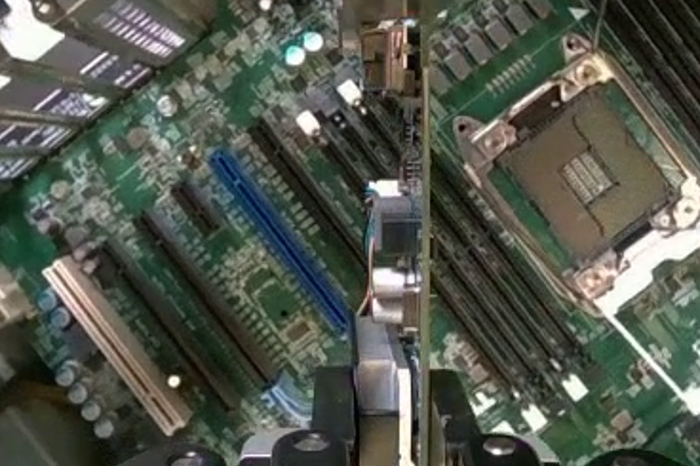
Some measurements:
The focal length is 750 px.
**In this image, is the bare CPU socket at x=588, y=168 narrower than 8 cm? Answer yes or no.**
Yes.

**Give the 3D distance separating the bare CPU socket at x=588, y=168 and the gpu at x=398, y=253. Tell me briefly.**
Roughly 18.5 cm in a straight line.

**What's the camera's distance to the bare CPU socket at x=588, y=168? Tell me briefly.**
It's about 30.8 cm away.

